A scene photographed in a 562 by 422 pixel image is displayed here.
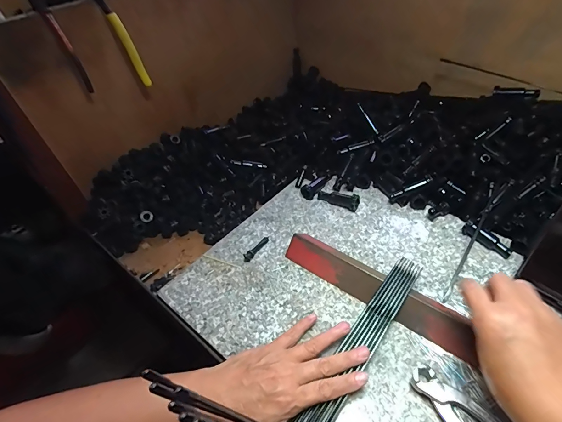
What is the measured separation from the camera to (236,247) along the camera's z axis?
49.9 cm

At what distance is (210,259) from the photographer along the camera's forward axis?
0.489 metres

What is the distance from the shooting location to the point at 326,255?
1.421ft

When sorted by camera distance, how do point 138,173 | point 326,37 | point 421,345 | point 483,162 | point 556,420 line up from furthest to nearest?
point 326,37, point 138,173, point 483,162, point 421,345, point 556,420

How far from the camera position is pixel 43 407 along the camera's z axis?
12.79 inches

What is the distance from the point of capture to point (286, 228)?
0.513 m

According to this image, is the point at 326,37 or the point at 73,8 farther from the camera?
the point at 326,37

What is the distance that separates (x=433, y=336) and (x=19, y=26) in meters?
0.628

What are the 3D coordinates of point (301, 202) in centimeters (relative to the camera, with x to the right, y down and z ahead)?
(3.6, -1.5, 55.3)

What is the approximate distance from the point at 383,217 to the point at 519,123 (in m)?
0.245

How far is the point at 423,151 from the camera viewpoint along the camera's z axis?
51.1 cm

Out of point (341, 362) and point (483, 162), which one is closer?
point (341, 362)

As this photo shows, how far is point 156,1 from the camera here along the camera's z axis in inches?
21.21

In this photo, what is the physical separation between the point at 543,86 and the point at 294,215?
452mm

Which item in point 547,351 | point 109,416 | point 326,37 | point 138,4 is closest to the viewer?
point 547,351

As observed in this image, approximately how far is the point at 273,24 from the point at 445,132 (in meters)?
0.429

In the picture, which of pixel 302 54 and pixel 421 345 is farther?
pixel 302 54

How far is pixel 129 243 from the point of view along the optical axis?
0.564 metres

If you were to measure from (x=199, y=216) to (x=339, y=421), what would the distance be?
0.374m

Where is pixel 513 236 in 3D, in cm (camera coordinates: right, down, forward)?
(31.7, 3.5, 43.1)

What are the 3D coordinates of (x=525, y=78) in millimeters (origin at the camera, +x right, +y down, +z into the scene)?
(399, -216, 514)

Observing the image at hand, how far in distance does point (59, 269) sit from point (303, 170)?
42.6cm

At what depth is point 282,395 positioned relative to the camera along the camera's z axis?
31.6cm
